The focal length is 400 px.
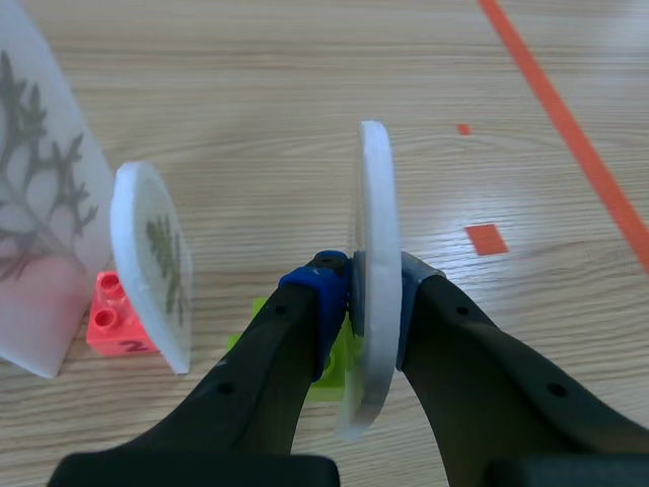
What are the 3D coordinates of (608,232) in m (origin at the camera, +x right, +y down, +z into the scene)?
(0.171, -0.011, 0.239)

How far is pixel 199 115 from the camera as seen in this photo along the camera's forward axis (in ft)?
0.81

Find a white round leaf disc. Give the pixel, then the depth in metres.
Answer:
(371, 275), 0.096 metres

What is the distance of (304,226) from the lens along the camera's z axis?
0.21m

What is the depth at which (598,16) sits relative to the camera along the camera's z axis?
378mm

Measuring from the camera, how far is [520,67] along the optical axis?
0.32 metres

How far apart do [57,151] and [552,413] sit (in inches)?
6.72

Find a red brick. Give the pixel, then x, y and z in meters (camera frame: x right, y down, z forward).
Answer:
(114,318), at (-0.084, 0.026, 0.155)

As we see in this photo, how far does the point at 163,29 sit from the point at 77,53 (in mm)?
61

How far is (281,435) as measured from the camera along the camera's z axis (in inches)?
3.78

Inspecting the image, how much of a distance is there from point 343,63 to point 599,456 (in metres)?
0.29

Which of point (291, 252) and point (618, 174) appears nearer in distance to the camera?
point (291, 252)

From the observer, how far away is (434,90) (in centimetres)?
28.9

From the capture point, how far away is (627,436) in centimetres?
6.6

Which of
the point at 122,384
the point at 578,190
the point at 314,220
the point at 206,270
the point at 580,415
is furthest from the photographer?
the point at 578,190

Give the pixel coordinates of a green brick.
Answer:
(331, 364)

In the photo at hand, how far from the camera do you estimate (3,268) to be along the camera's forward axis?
0.13 meters

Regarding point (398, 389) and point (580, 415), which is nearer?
point (580, 415)

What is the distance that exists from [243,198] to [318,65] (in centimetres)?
13.2

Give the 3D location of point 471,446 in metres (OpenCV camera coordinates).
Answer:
(0.034, 0.047, 0.095)
